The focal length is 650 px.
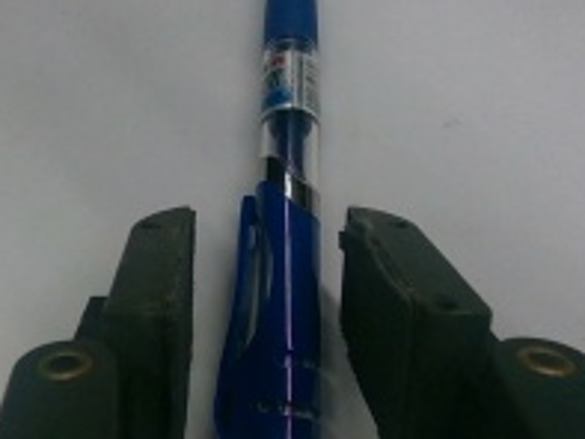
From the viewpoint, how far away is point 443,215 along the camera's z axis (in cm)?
12.1

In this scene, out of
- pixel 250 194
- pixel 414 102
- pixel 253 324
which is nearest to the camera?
pixel 253 324

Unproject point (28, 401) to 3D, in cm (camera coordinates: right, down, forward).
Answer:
(-2.4, 1.7, 5.7)

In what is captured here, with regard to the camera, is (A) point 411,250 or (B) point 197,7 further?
(B) point 197,7

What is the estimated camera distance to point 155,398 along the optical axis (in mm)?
68

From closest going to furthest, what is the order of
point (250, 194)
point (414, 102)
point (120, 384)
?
point (120, 384)
point (250, 194)
point (414, 102)

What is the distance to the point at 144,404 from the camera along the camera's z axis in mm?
68

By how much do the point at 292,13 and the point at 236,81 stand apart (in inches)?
0.70

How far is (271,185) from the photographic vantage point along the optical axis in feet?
0.325

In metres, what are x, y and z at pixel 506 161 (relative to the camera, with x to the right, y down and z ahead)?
(0.040, -0.011, 0.129)

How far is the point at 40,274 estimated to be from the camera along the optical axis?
0.109 m

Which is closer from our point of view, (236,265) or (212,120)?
(236,265)

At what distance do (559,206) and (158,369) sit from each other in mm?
86

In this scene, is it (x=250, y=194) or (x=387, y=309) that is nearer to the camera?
(x=387, y=309)

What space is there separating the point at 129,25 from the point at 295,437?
9.9cm

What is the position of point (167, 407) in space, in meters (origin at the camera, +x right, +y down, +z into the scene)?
(-0.014, 0.020, 0.069)

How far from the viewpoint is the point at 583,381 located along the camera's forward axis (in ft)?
0.219

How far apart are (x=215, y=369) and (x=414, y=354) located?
3.0 cm

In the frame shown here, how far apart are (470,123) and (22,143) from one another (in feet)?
0.292

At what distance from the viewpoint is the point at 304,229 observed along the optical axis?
0.096 meters

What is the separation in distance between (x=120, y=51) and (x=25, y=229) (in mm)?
46

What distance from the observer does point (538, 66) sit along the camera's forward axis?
0.466 ft

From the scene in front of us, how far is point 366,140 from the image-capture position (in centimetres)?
12.9
